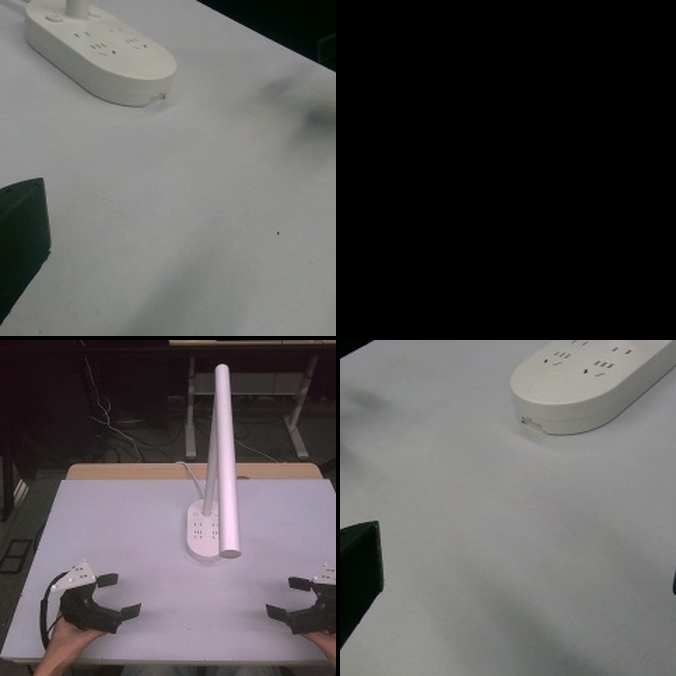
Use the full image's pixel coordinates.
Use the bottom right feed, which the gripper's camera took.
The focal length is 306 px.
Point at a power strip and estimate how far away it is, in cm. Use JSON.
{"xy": [595, 376], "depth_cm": 23.8}
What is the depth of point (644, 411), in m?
0.24
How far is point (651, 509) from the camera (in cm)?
18.7
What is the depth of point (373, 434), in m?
0.33
